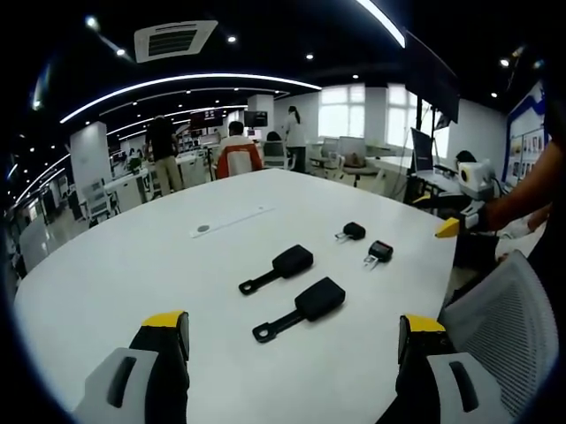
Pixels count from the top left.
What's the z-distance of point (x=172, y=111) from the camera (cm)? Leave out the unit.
452.0
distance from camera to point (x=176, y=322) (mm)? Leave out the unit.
77
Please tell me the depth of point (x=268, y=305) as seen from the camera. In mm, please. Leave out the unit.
297
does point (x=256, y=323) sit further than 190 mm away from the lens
yes
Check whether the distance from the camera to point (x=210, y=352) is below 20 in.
yes
